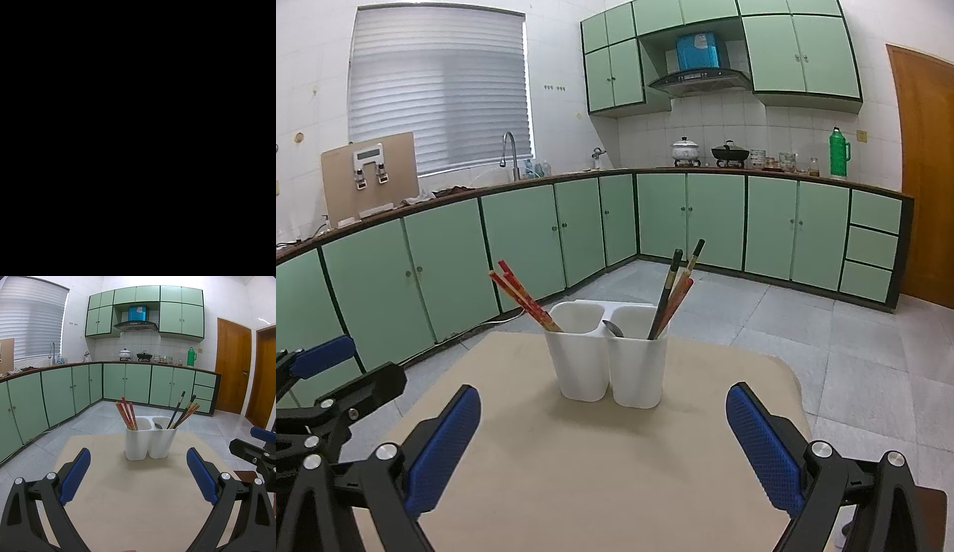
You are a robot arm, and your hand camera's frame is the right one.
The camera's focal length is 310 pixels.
the beige table at (603, 498) distance from lens (cm): 24.2
the white two-compartment utensil holder at (610, 358) observed depth (cm): 33.9
lens-to-metal spoon at (614, 328) distance (cm): 33.0
the spot at (828, 322) or the spot at (818, 286) farther away: spot at (818, 286)
depth to the spot at (450, 287) (cm): 136.9
